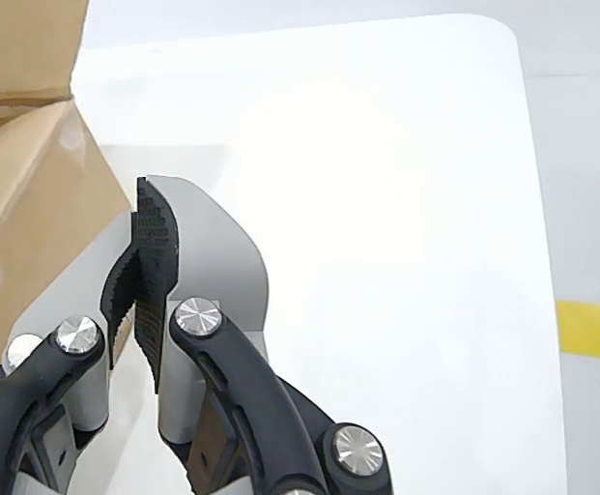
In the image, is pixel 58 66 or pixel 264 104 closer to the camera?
pixel 58 66

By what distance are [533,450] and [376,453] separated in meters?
0.23

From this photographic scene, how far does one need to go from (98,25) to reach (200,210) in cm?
217.3

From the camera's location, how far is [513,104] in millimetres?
401

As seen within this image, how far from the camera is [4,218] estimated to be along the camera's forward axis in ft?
0.62

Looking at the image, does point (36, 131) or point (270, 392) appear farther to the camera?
point (36, 131)

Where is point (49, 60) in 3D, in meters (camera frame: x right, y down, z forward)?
(-0.139, -0.104, 0.229)

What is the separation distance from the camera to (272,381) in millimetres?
81

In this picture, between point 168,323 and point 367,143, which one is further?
point 367,143

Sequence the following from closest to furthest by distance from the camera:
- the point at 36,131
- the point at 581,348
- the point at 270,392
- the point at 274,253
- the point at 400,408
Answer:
the point at 270,392, the point at 36,131, the point at 400,408, the point at 274,253, the point at 581,348

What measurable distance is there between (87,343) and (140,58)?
0.53m

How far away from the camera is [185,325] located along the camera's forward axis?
0.08 m

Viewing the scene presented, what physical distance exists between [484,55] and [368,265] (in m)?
0.23

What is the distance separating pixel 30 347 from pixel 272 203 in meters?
0.30

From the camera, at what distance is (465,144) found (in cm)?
38.5

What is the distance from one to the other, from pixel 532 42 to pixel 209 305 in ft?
4.98

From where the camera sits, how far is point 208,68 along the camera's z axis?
485 millimetres

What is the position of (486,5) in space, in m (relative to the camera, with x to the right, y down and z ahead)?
(0.539, -0.697, 1.471)

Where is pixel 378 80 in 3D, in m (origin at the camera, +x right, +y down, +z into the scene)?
(0.067, -0.145, 0.436)

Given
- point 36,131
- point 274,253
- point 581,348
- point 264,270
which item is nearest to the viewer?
point 264,270

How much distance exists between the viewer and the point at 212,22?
168.5 centimetres

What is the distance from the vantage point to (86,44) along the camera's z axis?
1771 mm

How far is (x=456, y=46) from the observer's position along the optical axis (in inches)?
17.59
